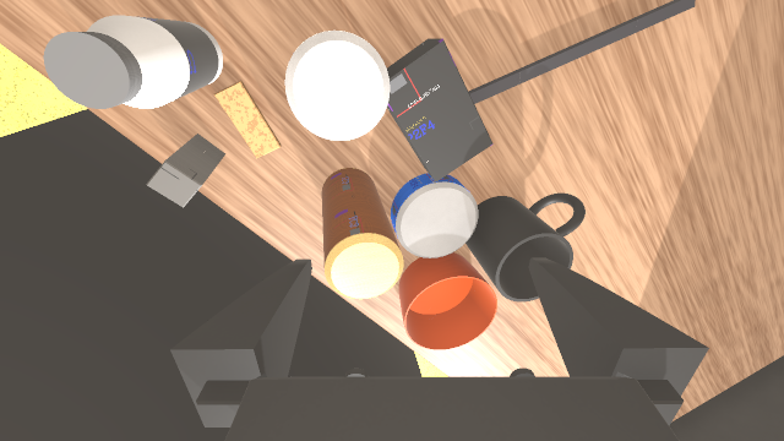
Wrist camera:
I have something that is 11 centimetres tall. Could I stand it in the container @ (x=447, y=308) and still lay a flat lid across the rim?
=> No.
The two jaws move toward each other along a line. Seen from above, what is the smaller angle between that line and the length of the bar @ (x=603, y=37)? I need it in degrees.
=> 20
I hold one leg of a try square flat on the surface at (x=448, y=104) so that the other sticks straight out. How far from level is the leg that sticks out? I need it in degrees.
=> 90
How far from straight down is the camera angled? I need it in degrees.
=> 30
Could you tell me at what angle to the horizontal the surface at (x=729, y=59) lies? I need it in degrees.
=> 0
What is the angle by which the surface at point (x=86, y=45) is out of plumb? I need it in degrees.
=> 90
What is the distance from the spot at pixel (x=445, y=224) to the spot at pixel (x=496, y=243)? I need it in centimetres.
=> 5
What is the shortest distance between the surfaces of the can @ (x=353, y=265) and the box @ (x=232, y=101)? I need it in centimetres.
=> 5
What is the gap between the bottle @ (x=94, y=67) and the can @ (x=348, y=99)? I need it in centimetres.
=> 6
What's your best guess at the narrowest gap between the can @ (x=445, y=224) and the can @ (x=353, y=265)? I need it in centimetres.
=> 2
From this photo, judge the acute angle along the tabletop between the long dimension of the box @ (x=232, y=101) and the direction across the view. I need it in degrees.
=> 67
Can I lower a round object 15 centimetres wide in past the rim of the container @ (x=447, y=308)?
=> No.
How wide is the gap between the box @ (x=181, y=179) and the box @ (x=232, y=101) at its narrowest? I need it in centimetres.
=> 2
